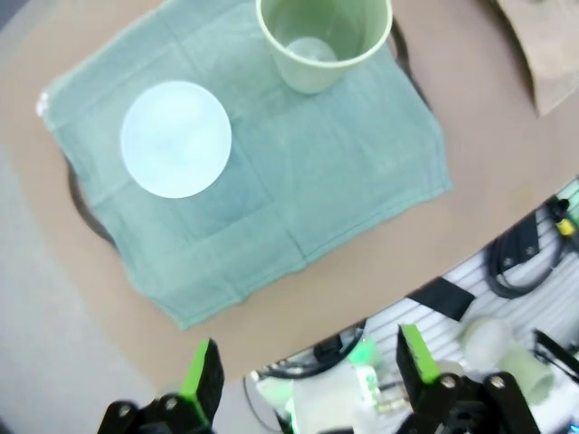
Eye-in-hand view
| the spot at (383, 162) → the spot at (245, 168) length (millimeters) | 154 |
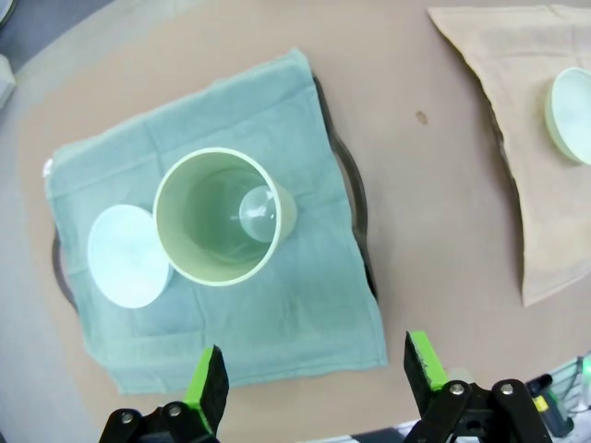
| the spot at (572, 134) → the spot at (76, 253) length (millimeters) | 610 |
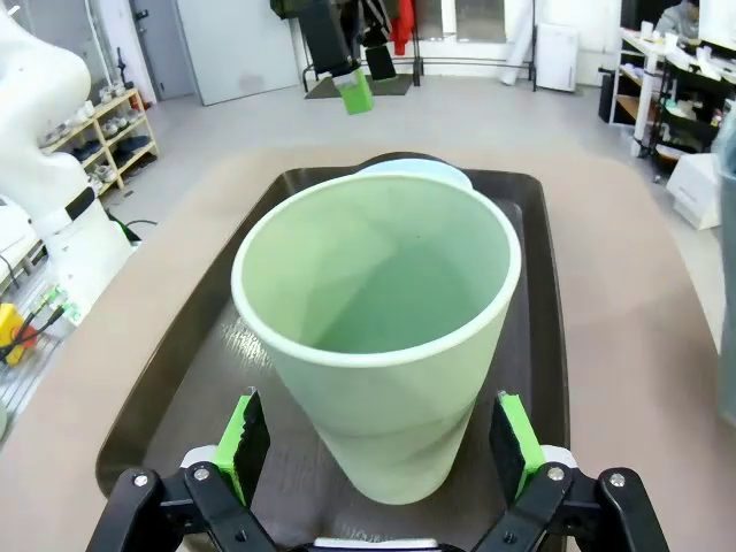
| the spot at (653, 336) → the spot at (569, 178) length (millimeters) | 236 |
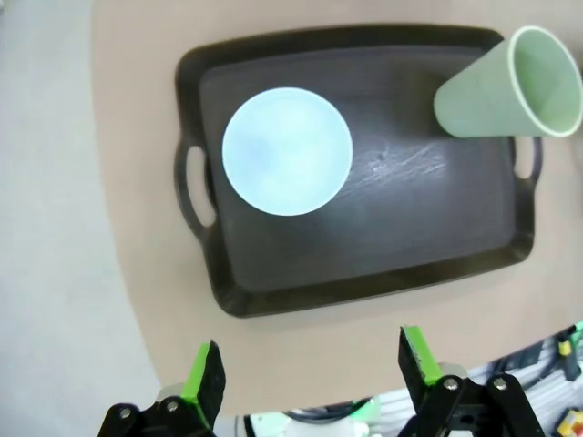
| the spot at (141, 234) → the spot at (469, 179) length (millimeters) | 397 |
